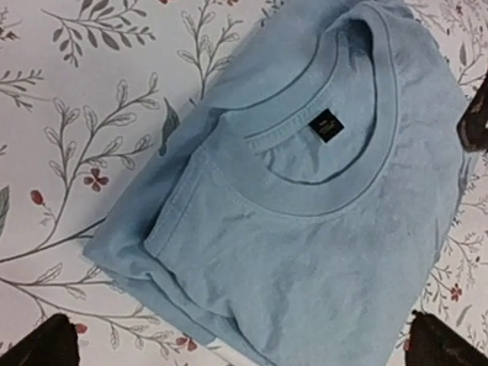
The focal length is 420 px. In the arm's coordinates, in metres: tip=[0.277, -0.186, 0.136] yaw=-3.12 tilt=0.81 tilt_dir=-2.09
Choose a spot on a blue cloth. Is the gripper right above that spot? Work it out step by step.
Blue cloth: at (285, 244)
Going straight down, the gripper lands at: (128, 280)
Offset right in the image ≈ 0.089 m
Offset up in the image ≈ 0.017 m
Image right, in the arm's axes = (cos(yaw), sin(yaw)) = (cos(-3.12), sin(-3.12)) = (-1.000, -0.022)
Image up, in the arm's axes = (-sin(yaw), cos(yaw)) = (0.022, -1.000)
Move = offset right * image right + offset up * image up = 0.089 * (-1.000, -0.022) + 0.017 * (0.022, -1.000) = (-0.089, -0.019) m
Target = tip + move = (0.277, -0.186) + (-0.089, -0.019) = (0.188, -0.205) m
Distance to move = sqrt((-0.089)^2 + (-0.019)^2) = 0.091 m
Lined up (within 0.02 m)? 0.091 >= 0.02, so no
